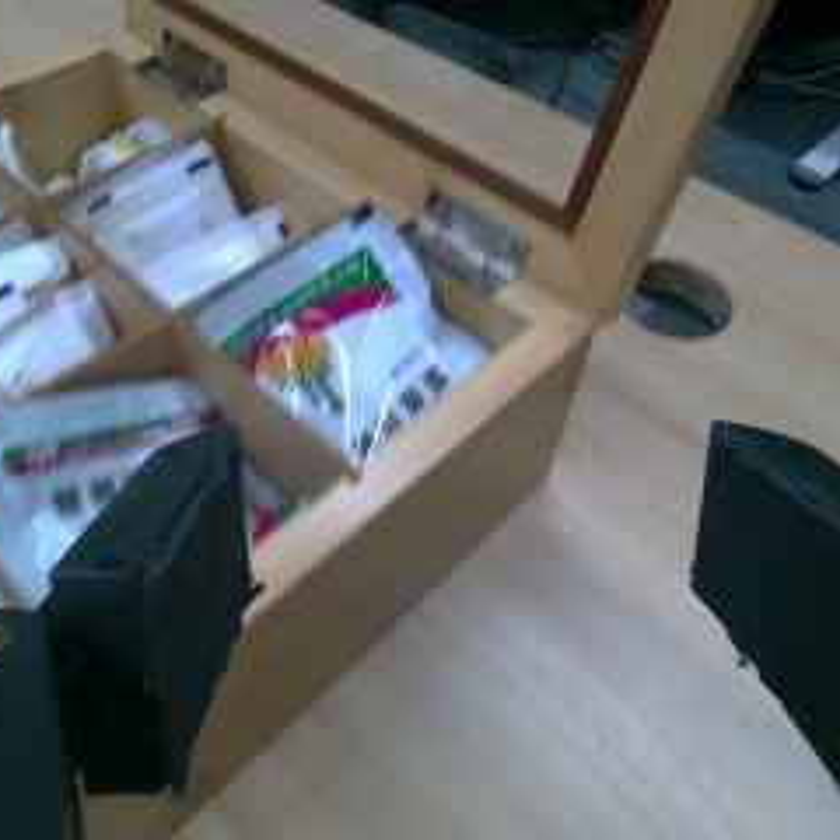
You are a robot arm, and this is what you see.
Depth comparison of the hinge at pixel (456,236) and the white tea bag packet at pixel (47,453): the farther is the hinge.
